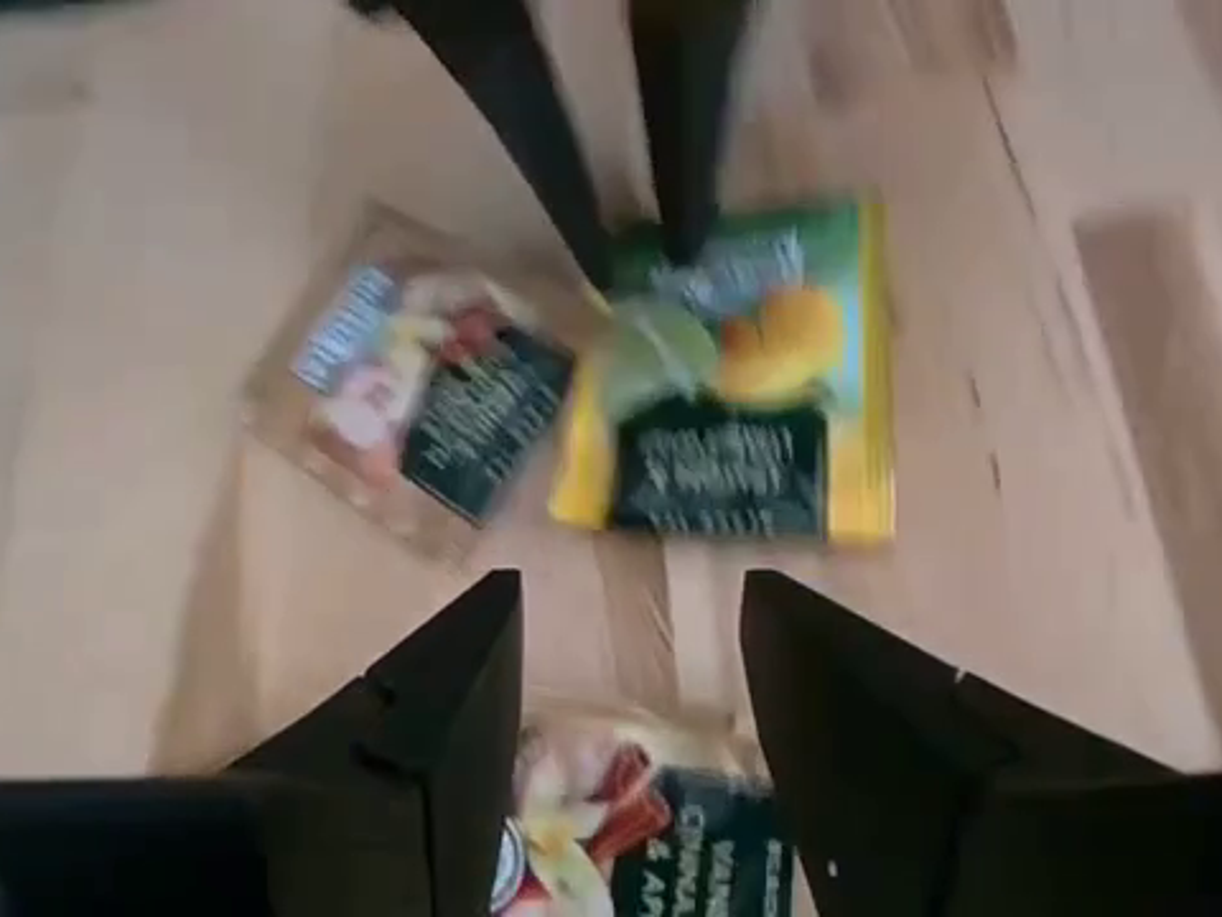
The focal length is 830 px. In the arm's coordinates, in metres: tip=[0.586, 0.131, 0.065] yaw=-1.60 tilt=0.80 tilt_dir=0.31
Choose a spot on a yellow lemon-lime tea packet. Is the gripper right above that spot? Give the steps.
Yellow lemon-lime tea packet: at (731, 398)
Where the gripper would land: (720, 657)
Offset right in the image ≈ 0.006 m
Offset up in the image ≈ 0.052 m
Image right, in the arm's axes = (cos(yaw), sin(yaw)) = (cos(-1.60), sin(-1.60)) = (-0.029, -1.000)
Image up, in the arm's axes = (-sin(yaw), cos(yaw)) = (1.000, -0.029)
Move = offset right × image right + offset up × image up = 0.006 × (-0.029, -1.000) + 0.052 × (1.000, -0.029) = (0.052, -0.008) m
Target = tip + move = (0.586, 0.131) + (0.052, -0.008) = (0.638, 0.123) m
Distance to move = √(0.052² + (-0.008)²) = 0.053 m
Lined up (within 0.02 m)? 0.053 ≥ 0.02, so no
